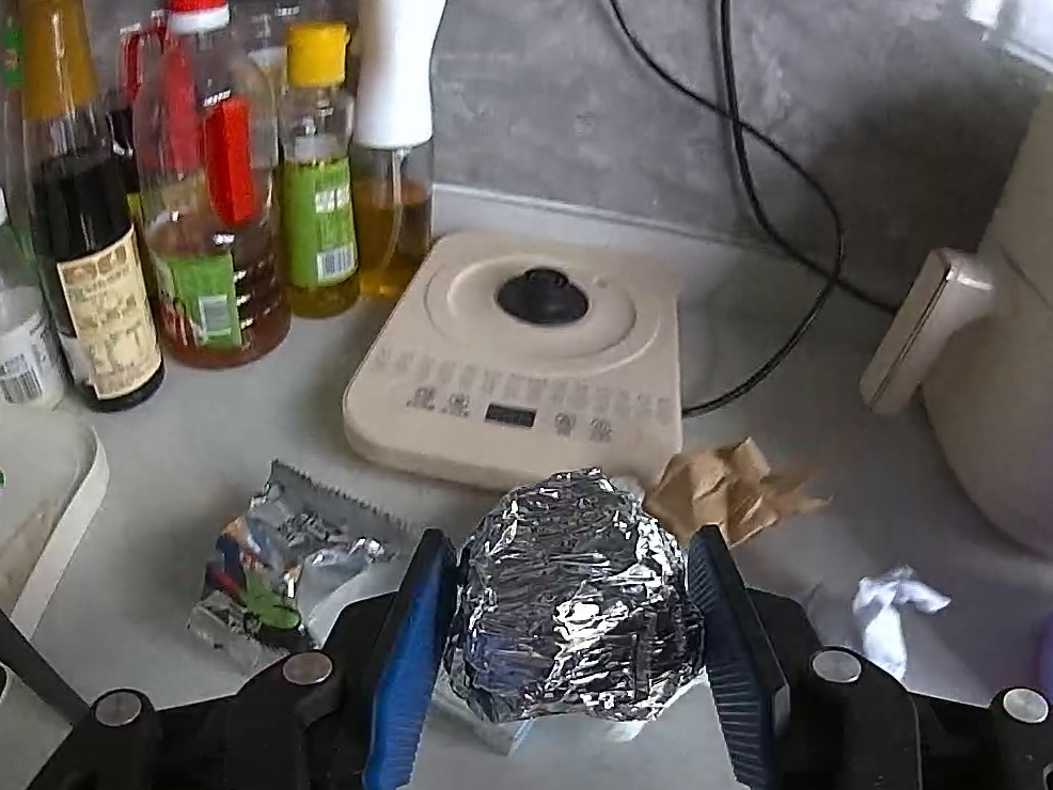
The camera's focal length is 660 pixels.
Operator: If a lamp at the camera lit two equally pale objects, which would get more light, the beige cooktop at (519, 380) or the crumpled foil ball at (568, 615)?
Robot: The crumpled foil ball.
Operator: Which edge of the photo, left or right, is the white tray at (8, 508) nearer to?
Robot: Left.
